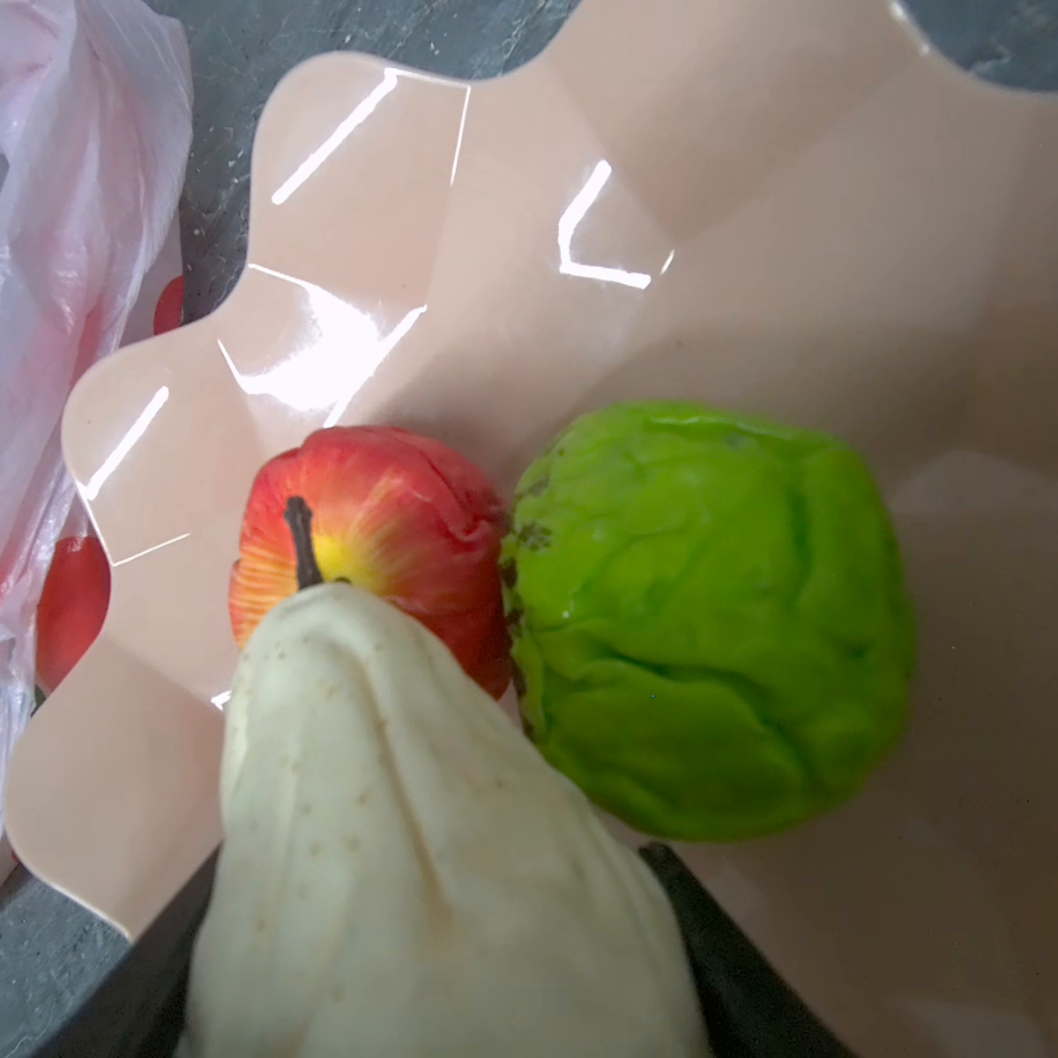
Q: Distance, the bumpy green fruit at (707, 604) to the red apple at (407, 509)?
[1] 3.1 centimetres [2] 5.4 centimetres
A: [2]
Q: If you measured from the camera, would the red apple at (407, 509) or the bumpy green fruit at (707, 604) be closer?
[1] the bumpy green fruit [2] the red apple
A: [1]
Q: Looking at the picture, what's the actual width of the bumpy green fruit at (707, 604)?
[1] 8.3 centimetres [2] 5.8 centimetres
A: [2]
